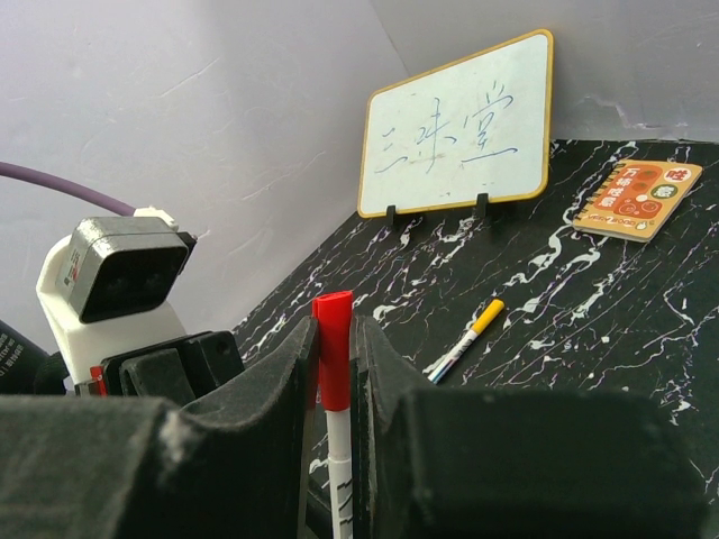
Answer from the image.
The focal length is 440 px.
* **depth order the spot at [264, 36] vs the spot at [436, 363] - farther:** the spot at [264, 36]
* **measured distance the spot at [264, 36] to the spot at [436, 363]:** 549 millimeters
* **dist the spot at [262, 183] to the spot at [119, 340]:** 563 millimeters
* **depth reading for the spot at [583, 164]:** 536 millimeters
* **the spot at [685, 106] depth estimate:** 466 millimeters
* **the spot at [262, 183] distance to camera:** 727 millimeters
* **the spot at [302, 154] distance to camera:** 746 millimeters
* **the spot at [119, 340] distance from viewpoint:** 196 millimeters
